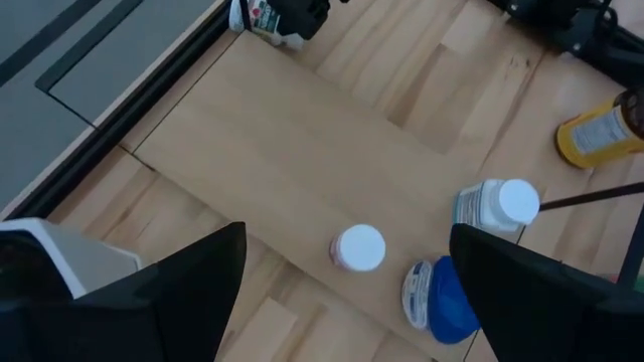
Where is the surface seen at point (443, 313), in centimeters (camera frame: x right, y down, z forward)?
(9.2, 10.0, 25.1)

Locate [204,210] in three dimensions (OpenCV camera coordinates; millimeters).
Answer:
(-140, 31, 380)

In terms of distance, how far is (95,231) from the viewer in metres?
0.361

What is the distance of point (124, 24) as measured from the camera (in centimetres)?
136.6

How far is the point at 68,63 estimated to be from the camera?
1277mm

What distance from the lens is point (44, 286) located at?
22.5 cm

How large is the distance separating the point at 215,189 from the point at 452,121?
32.0 cm

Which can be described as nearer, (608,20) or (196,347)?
(196,347)

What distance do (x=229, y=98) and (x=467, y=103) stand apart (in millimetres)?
319

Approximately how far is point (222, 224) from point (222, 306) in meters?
0.307

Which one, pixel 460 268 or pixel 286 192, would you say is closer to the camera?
pixel 460 268

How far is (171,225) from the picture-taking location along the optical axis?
37.2cm

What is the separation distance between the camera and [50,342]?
0.121ft

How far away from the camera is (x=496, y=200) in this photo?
28.8 centimetres

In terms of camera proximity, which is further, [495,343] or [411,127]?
[411,127]

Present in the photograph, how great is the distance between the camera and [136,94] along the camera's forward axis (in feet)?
1.260

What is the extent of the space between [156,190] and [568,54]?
61.7 cm

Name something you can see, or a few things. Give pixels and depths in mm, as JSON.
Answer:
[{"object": "blue-lidded bottle", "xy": [439, 299], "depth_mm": 255}, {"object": "white cap", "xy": [357, 247], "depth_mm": 266}, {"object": "white bottle", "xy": [499, 204], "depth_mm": 285}]
